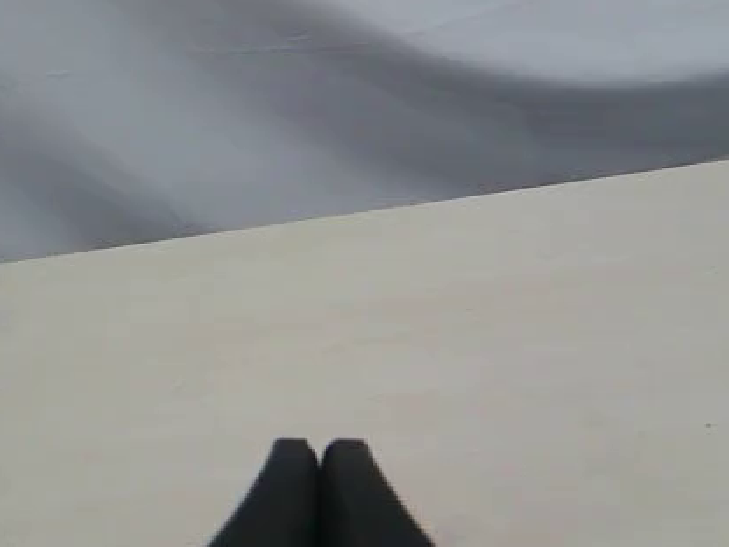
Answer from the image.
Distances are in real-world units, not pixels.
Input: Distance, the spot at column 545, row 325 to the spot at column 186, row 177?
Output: 58.6 cm
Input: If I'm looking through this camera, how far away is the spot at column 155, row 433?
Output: 47.3 cm
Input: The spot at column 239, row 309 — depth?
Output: 59.4 cm
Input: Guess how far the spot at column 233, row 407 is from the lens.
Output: 48.8 cm
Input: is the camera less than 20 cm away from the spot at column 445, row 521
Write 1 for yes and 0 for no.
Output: 0
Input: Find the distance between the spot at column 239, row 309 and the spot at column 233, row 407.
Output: 11.9 cm
